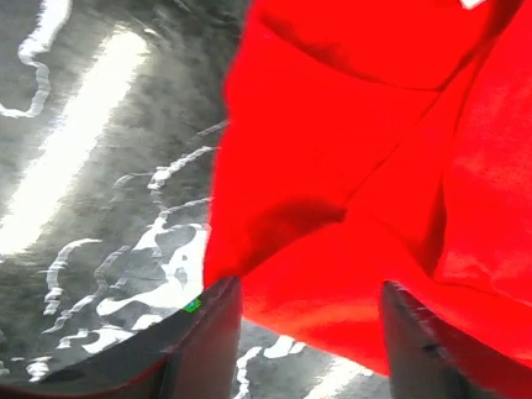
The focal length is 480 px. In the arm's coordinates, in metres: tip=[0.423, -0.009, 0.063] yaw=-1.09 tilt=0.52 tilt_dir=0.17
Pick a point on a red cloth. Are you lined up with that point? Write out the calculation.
Red cloth: at (500, 157)
Where the gripper would land: (299, 260)
Gap right in the image: about 0.071 m
Gap up in the image: about 0.035 m
Image right, in the arm's axes = (cos(yaw), sin(yaw)) = (cos(-1.09), sin(-1.09)) = (0.462, -0.887)
Image up, in the arm's axes = (-sin(yaw), cos(yaw)) = (0.887, 0.462)
Move = gap right * image right + gap up * image up = 0.071 * (0.462, -0.887) + 0.035 * (0.887, 0.462) = (0.064, -0.047) m
Target = tip + move = (0.423, -0.009) + (0.064, -0.047) = (0.487, -0.056) m
Length of the move = sqrt(0.064^2 + (-0.047)^2) = 0.079 m
Lined up (within 0.02 m)? 0.079 >= 0.02, so no
